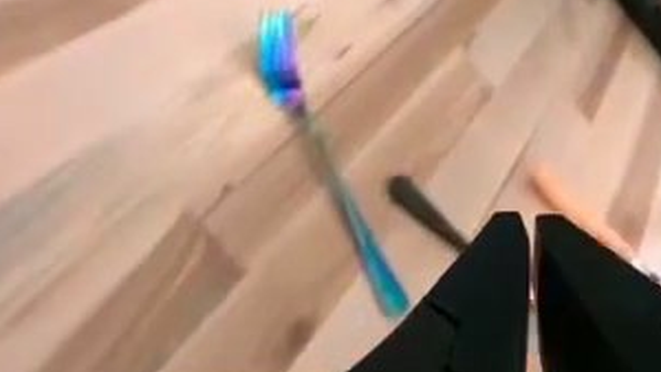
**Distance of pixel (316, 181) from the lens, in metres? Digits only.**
0.39

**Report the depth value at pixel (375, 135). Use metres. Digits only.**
0.43

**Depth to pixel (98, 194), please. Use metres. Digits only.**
0.32

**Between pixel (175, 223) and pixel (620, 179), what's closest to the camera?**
pixel (175, 223)

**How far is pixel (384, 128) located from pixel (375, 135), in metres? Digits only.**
0.01

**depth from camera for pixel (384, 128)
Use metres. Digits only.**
0.44

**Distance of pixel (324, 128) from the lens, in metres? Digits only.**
0.41

